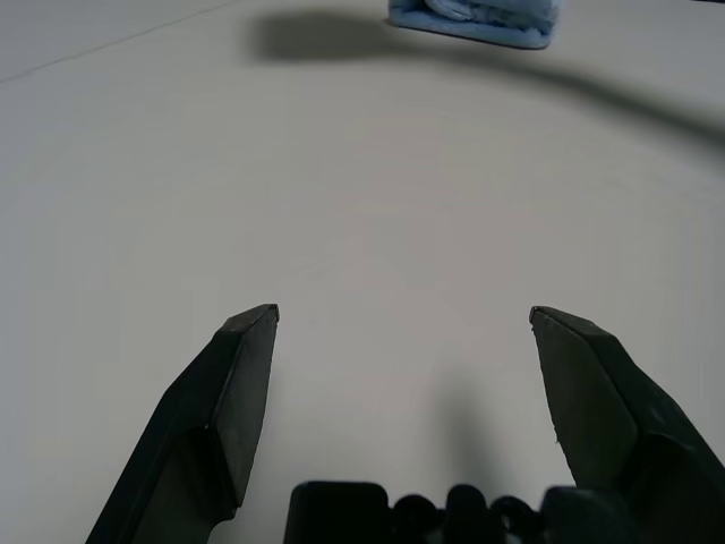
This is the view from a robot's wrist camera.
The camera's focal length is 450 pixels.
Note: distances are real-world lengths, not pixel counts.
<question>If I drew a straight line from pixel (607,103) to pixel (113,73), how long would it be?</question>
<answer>Roughly 394 millimeters in a straight line.</answer>
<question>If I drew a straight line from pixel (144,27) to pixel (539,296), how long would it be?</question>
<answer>Roughly 435 millimeters in a straight line.</answer>
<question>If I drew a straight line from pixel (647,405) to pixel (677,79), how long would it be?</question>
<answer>Roughly 438 millimeters in a straight line.</answer>
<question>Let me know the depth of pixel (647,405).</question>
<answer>Pixel (647,405) sits about 77 millimeters away.</answer>
